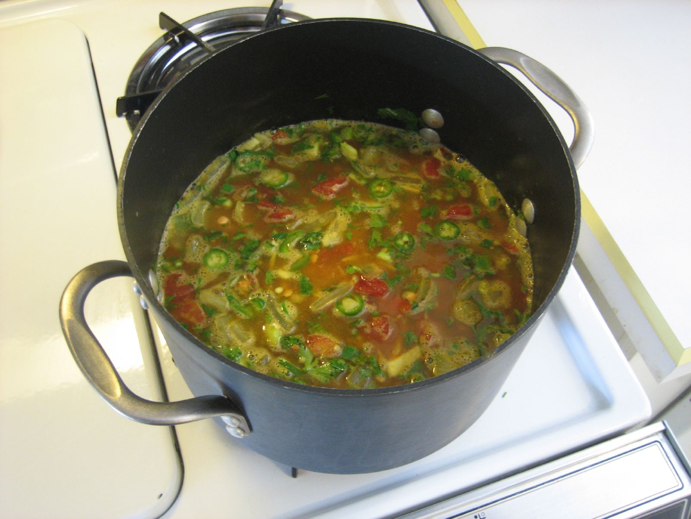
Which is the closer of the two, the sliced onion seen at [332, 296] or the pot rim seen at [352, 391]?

the pot rim

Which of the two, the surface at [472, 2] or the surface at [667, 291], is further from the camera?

the surface at [472, 2]

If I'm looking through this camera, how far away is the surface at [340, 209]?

23.6 in

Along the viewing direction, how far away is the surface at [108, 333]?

22.0 in

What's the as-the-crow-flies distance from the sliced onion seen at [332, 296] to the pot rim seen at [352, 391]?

6.2 in

